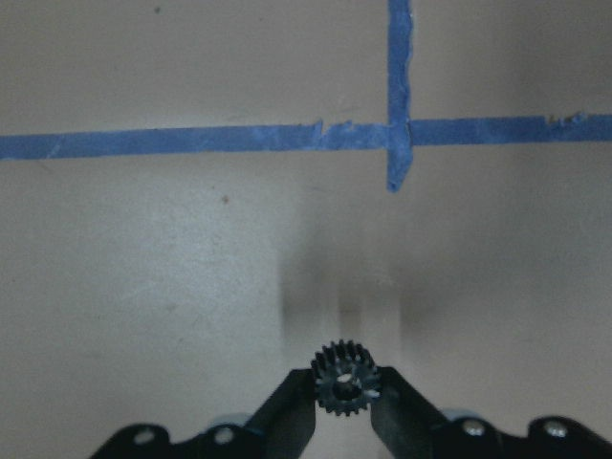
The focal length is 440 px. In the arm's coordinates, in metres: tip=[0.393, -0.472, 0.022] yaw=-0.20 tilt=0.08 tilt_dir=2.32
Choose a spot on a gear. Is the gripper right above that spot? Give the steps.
Gear: pixel (345, 372)
Spot straight below the gripper: (340, 362)
Error right in the picture ≈ 0.002 m
Error up in the picture ≈ 0.015 m, after correcting for the viewing angle (in raw pixels, the point is below the landing spot)
Picture right, in the arm's axes = (cos(yaw), sin(yaw)) = (cos(-0.20), sin(-0.20)) = (0.980, -0.199)
Picture up, in the arm's axes = (-sin(yaw), cos(yaw)) = (0.199, 0.980)
Move = error right · picture right + error up · picture up = 0.002 · (0.980, -0.199) + 0.015 · (0.199, 0.980) = (0.005, 0.014) m
Target = tip + move = (0.393, -0.472) + (0.005, 0.014) = (0.398, -0.458) m
Distance to move = √(0.005² + 0.014²) = 0.015 m
Lined up (within 0.02 m)? 0.015 < 0.02, so yes
